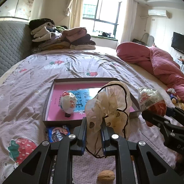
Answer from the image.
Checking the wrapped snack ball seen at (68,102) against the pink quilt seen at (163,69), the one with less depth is the wrapped snack ball.
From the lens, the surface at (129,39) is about 248.9 centimetres away.
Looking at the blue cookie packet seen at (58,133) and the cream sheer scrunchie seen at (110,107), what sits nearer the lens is the cream sheer scrunchie.
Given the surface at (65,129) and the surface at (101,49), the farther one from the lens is the surface at (101,49).
